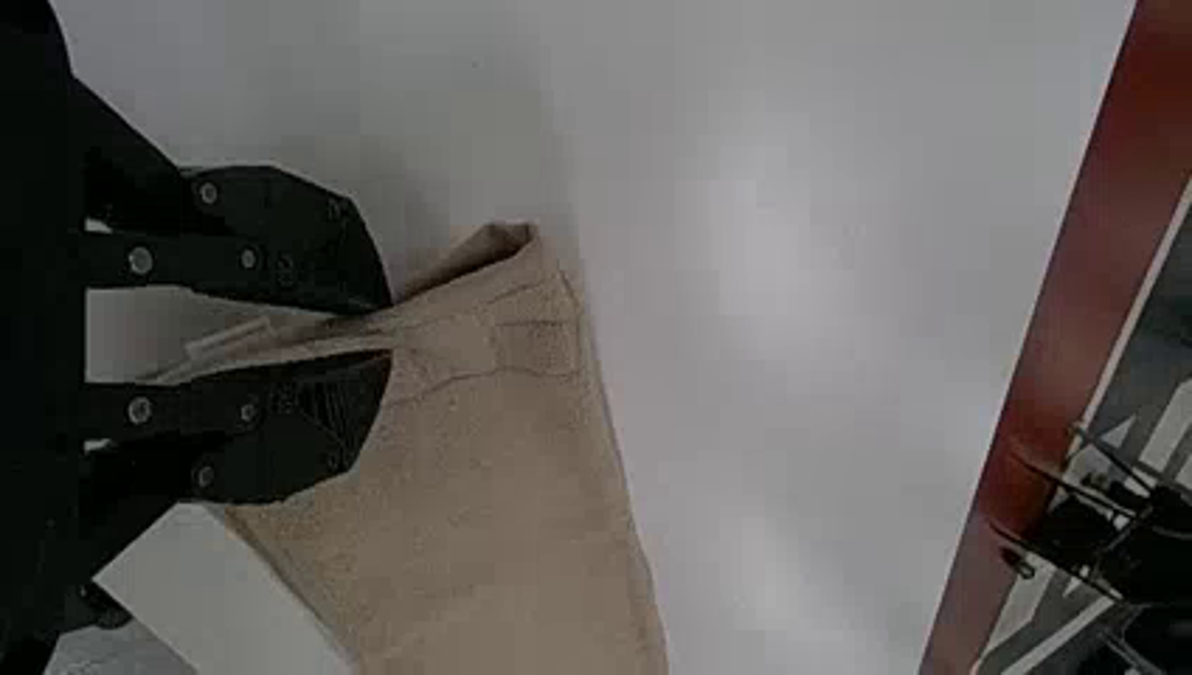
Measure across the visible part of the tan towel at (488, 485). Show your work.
True size ≈ 16.7 cm
Opposite edges: (278, 571), (612, 435)
Size in pixels = √((612 − 278)² + (571 − 435)²) = 361 px
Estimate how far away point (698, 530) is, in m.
0.41
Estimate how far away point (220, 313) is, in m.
0.21
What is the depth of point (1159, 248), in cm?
249.6
